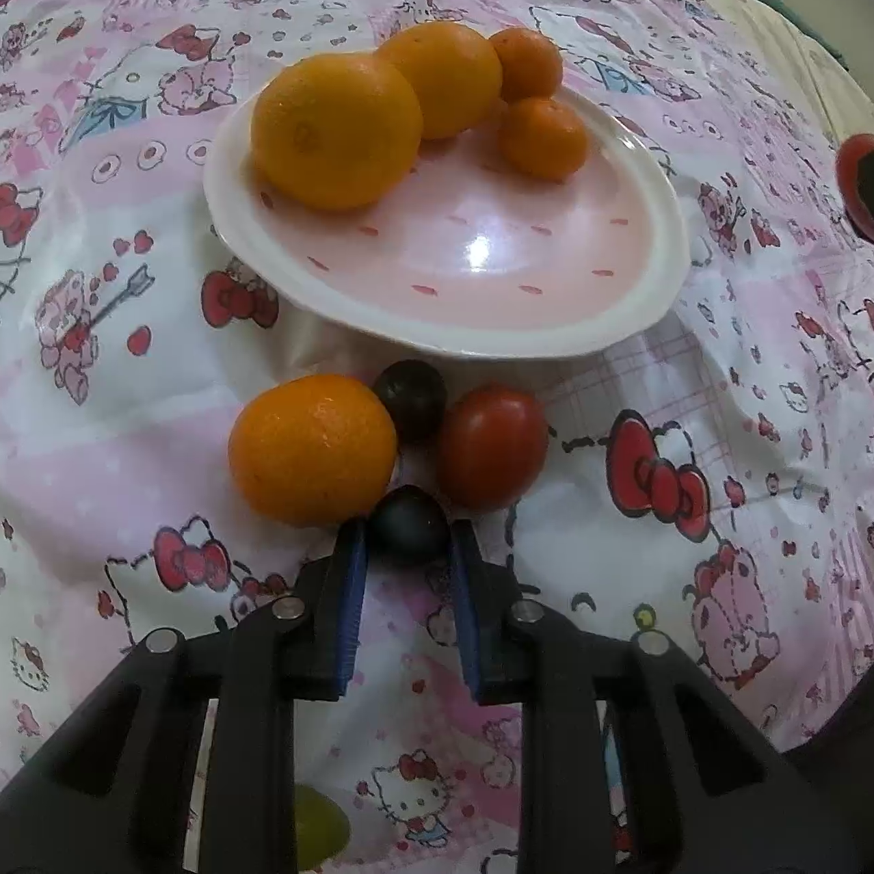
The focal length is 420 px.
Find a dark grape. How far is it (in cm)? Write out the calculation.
Pixel: (408, 532)
Edge pixels: (396, 561), (426, 492)
Apparent size = √((426 − 396)² + (561 − 492)²) = 75 px
Real size ≈ 2.1 cm
Distance from the camera = focal length × real size ÷ apparent size = 420 × 2.1 ÷ 75 = 11.8 cm
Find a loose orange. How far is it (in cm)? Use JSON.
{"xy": [312, 448], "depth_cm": 9.4}
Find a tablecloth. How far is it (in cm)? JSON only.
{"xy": [676, 532], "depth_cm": 12.9}
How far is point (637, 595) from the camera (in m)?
0.120
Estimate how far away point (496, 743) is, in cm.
10.3
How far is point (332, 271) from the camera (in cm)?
13.2
